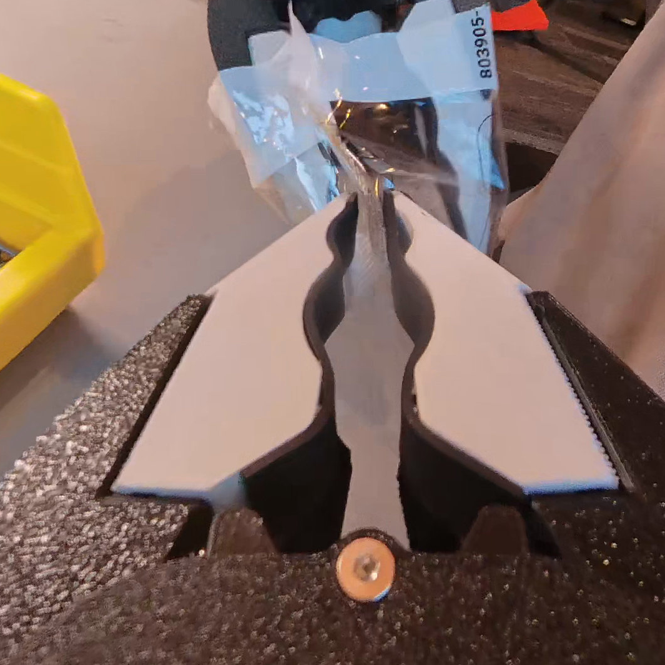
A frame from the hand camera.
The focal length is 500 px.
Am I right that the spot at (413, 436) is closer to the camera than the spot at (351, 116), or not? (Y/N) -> Y
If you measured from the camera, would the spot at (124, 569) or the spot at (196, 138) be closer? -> The spot at (124, 569)
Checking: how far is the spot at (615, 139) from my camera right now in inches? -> About 9.1 inches
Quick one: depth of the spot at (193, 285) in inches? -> About 10.3 inches
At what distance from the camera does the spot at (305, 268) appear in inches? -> About 4.1 inches
